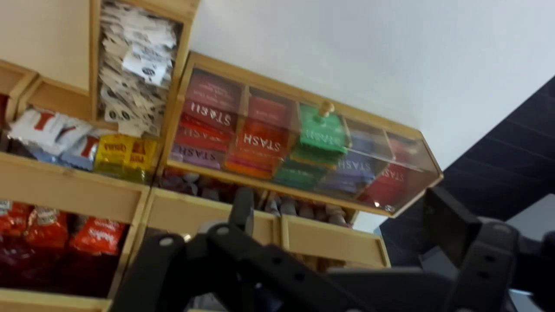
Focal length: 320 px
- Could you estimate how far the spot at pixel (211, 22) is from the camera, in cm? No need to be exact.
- roughly 36 centimeters
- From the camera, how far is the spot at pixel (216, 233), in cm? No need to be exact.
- roughly 11 centimeters
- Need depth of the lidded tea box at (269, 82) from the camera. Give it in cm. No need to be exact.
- roughly 41 centimeters
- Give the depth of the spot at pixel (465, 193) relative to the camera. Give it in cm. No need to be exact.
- roughly 209 centimeters
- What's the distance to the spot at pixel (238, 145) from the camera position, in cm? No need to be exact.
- roughly 39 centimeters
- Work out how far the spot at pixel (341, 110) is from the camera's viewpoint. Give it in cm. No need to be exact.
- roughly 44 centimeters
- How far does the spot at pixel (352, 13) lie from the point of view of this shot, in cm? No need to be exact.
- roughly 36 centimeters
